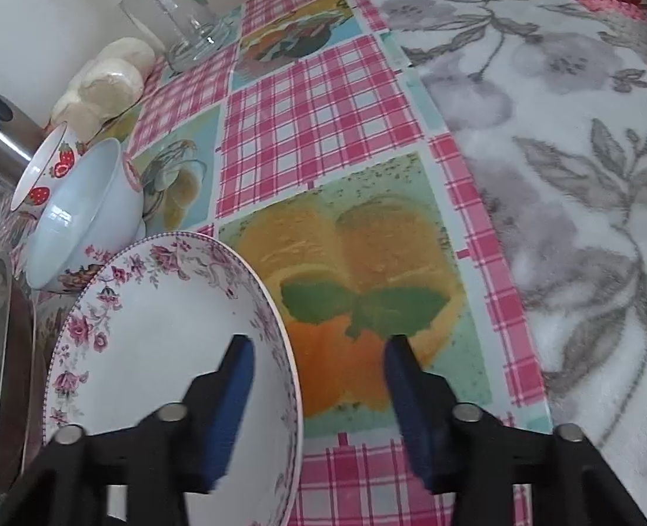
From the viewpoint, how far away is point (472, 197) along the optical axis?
14.4cm

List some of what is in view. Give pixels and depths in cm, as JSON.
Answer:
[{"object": "checked tablecloth", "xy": [309, 116], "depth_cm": 21.1}]

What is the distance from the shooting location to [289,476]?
103mm

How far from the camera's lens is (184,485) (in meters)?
0.064

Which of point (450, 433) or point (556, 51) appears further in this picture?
point (556, 51)

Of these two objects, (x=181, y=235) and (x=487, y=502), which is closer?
(x=487, y=502)

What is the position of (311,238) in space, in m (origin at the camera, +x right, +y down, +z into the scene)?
(-0.006, -0.011, 0.170)

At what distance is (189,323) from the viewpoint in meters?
0.171

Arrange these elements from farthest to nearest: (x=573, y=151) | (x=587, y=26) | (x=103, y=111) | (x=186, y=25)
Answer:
(x=103, y=111)
(x=186, y=25)
(x=587, y=26)
(x=573, y=151)

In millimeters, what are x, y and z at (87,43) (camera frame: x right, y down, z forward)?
(-393, -363, 425)

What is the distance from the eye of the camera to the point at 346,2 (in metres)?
0.271

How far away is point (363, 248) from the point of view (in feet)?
0.514

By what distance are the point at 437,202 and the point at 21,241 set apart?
1.787 ft

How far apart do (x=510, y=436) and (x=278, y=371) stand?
3.43 inches

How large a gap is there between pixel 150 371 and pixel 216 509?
0.267ft

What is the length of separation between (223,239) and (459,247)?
0.123 m

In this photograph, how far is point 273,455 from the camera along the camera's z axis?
0.123m

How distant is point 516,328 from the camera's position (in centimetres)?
11.6
